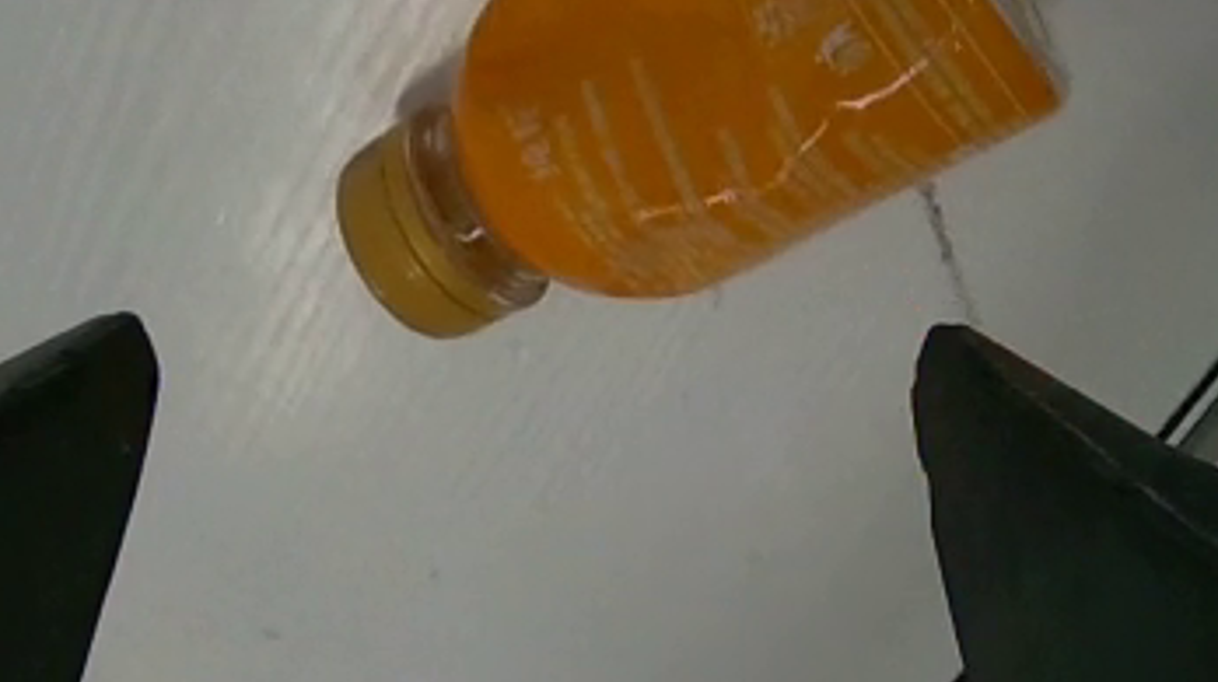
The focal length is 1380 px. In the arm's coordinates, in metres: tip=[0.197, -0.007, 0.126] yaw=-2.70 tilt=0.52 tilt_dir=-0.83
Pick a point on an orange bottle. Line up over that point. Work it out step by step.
Orange bottle: at (754, 36)
Spot straight below the gripper: (613, 163)
Gap right in the image ≈ 0.020 m
Gap up in the image ≈ 0.019 m
Image right, in the arm's axes = (cos(yaw), sin(yaw)) = (cos(-2.70), sin(-2.70)) = (-0.904, -0.427)
Image up, in the arm's axes = (-sin(yaw), cos(yaw)) = (0.427, -0.904)
Move = gap right × image right + gap up × image up = 0.020 × (-0.904, -0.427) + 0.019 × (0.427, -0.904) = (-0.010, -0.026) m
Target = tip + move = (0.197, -0.007) + (-0.010, -0.026) = (0.187, -0.033) m
Distance to move = √((-0.010)² + (-0.026)²) = 0.028 m
Lined up already (within 0.02 m)? 0.028 ≥ 0.02, so no
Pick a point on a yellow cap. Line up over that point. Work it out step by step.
Yellow cap: at (397, 246)
Spot straight below the gripper: (613, 163)
Gap right in the image ≈ -0.039 m
Gap up in the image ≈ -0.024 m
Image right, in the arm's axes = (cos(yaw), sin(yaw)) = (cos(-2.70), sin(-2.70)) = (-0.904, -0.427)
Image up, in the arm's axes = (-sin(yaw), cos(yaw)) = (0.427, -0.904)
Move = gap right × image right + gap up × image up = -0.039 × (-0.904, -0.427) + (-0.024) × (0.427, -0.904) = (0.025, 0.038) m
Target = tip + move = (0.197, -0.007) + (0.025, 0.038) = (0.222, 0.031) m
Distance to move = √(0.025² + 0.038²) = 0.045 m
Lined up already (within 0.02 m)? 0.045 ≥ 0.02, so no
